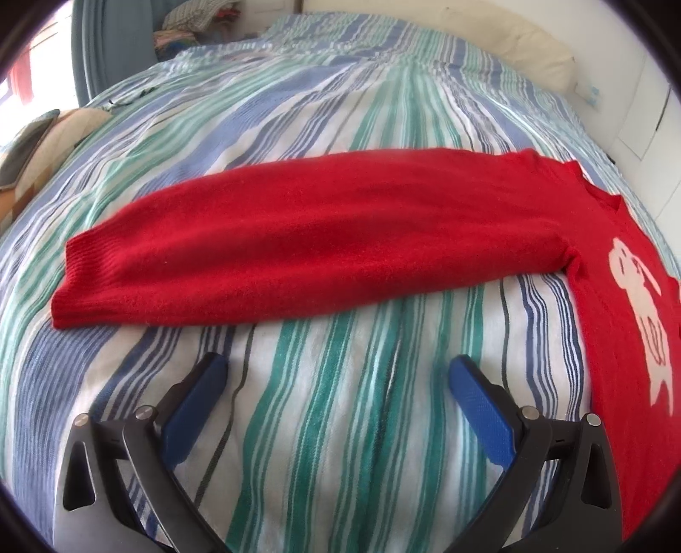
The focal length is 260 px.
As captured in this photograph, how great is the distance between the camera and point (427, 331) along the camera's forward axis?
0.096 m

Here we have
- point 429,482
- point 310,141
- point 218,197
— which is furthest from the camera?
point 310,141

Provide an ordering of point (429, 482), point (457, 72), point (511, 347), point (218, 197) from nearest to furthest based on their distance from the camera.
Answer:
point (429, 482) < point (511, 347) < point (218, 197) < point (457, 72)

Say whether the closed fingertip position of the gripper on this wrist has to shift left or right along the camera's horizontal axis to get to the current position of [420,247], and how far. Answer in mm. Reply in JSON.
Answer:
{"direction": "right", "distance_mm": 37}

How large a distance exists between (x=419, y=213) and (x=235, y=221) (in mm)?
87

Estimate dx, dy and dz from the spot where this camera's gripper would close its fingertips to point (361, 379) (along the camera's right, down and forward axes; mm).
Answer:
(8, -2, -47)

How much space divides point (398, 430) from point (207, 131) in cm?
24.7

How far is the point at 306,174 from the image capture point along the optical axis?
0.130 meters

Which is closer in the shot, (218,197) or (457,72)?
(218,197)

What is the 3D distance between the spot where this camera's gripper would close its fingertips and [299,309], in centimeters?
4.5

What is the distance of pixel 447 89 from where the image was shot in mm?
354

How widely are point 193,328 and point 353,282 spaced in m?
0.064

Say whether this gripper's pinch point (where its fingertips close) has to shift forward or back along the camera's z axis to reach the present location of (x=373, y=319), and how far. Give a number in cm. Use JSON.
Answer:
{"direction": "back", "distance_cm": 3.4}

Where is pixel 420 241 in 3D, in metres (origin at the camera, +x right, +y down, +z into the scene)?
(0.038, -0.018, 0.115)

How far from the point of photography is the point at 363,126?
7.36 inches

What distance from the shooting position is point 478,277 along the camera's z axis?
0.370ft

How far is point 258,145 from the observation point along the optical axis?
0.163 metres

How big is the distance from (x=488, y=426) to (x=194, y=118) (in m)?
0.313

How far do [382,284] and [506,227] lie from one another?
0.091m

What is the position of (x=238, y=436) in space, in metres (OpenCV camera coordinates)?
(-0.032, 0.049, 0.069)

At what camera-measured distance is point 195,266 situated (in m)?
0.096

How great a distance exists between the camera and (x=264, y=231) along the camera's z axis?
102mm

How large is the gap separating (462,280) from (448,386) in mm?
50

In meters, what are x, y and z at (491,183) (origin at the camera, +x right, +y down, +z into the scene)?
(0.112, -0.072, 0.158)

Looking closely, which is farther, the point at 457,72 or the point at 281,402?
the point at 457,72

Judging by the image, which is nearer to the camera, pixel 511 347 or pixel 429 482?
pixel 429 482

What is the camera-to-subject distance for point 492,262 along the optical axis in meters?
0.115
